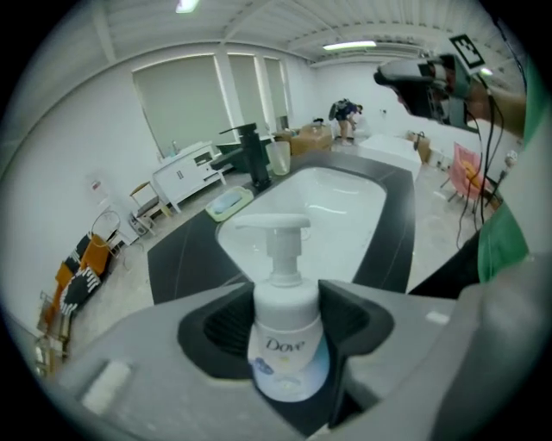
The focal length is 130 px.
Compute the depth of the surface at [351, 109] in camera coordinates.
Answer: Approximately 2.66m.
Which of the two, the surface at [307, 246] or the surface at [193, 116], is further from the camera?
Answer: The surface at [193, 116].
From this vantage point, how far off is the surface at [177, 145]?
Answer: Approximately 1.74m.
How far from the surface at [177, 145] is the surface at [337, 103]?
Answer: Approximately 3.95m.
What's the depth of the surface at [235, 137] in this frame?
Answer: Approximately 2.48m.
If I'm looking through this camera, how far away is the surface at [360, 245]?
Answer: Approximately 0.22m.
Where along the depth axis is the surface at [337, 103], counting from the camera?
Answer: Approximately 2.70m.
